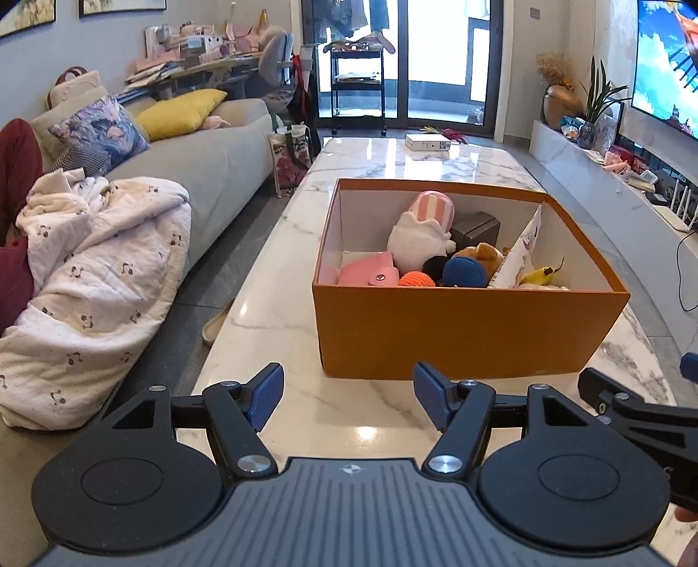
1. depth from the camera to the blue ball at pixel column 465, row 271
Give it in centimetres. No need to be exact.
Approximately 31 cm.
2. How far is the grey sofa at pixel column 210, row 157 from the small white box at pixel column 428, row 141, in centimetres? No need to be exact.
Approximately 72 cm.
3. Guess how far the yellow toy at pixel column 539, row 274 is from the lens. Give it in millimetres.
Approximately 336 mm.
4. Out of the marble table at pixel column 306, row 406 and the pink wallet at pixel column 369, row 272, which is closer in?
The marble table.
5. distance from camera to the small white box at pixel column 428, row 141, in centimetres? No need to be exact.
Approximately 83 cm.
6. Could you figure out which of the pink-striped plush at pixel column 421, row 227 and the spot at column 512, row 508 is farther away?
The pink-striped plush at pixel column 421, row 227.
